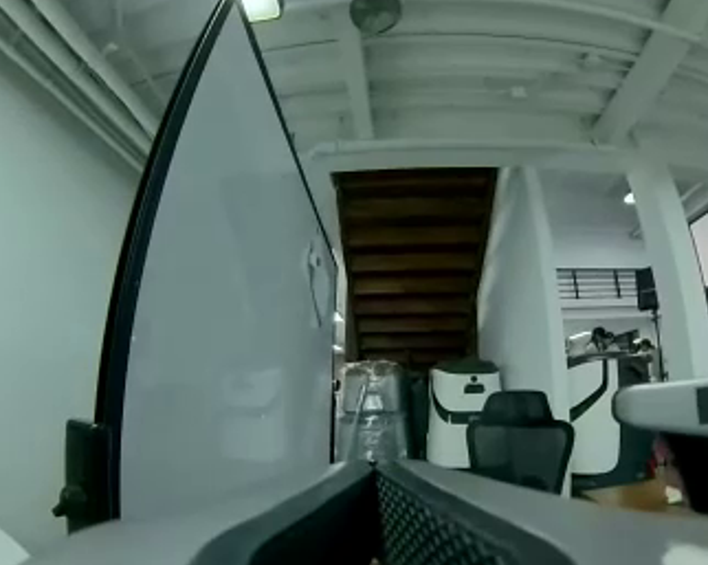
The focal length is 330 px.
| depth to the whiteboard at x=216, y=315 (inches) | 16.4 |
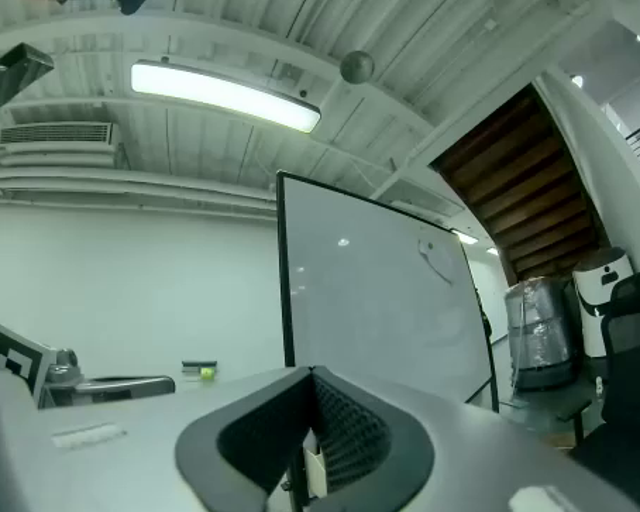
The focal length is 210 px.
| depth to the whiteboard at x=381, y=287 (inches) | 27.1 |
